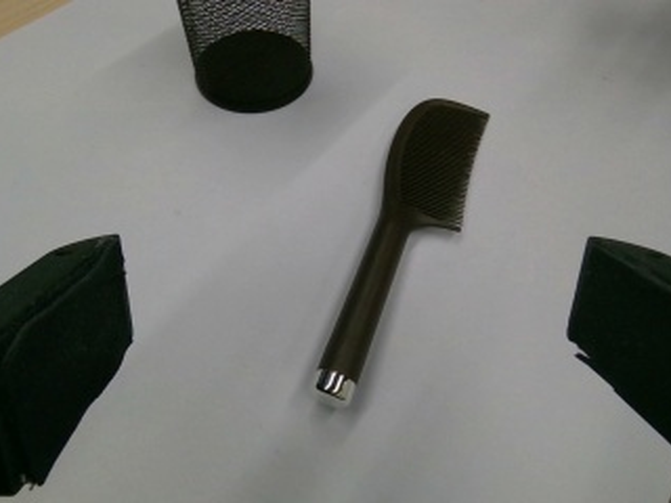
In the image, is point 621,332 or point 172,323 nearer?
point 621,332

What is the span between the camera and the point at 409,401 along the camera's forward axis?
0.693 feet

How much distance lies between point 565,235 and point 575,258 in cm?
1.5

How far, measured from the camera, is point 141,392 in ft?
0.681

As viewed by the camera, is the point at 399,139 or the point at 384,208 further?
the point at 399,139

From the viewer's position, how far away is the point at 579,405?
0.213m

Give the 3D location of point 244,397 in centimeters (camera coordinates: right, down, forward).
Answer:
(-4.2, 6.7, 20.9)

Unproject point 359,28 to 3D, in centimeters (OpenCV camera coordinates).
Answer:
(1.8, -17.4, 35.5)

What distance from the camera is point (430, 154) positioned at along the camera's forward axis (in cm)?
28.1

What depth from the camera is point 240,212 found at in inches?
10.31

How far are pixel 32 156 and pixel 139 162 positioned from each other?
69 mm

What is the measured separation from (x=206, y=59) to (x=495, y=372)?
0.794 ft

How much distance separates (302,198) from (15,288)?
0.675 ft

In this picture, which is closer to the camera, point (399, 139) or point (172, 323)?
point (172, 323)

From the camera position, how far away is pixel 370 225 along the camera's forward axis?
10.26 inches

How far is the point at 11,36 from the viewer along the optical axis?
1.112 ft

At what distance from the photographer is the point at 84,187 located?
0.876ft

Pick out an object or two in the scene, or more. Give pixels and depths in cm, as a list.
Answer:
- cup (248,51): 26.6 cm
- comb (401,239): 24.2 cm
